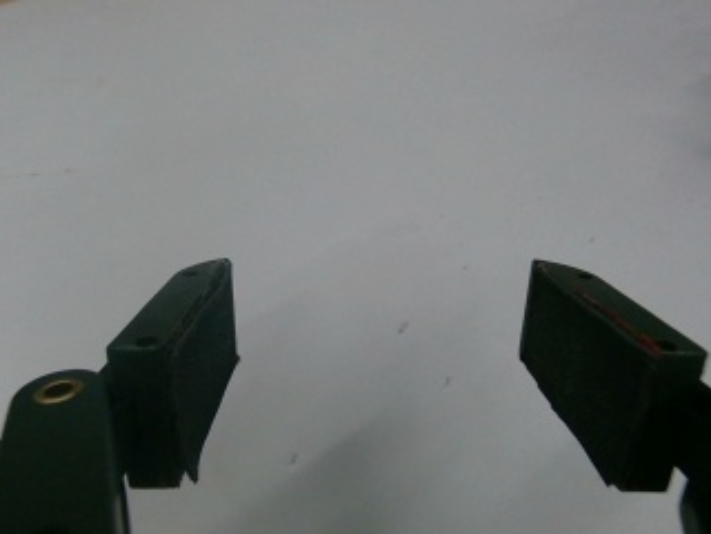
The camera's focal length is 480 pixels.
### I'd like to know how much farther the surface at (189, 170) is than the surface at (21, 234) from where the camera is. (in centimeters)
approximately 2.8 cm

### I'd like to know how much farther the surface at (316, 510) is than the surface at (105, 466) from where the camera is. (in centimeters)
approximately 7.0 cm

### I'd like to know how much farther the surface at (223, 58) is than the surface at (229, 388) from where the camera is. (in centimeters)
approximately 11.7 cm

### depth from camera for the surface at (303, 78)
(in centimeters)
approximately 25.0 cm

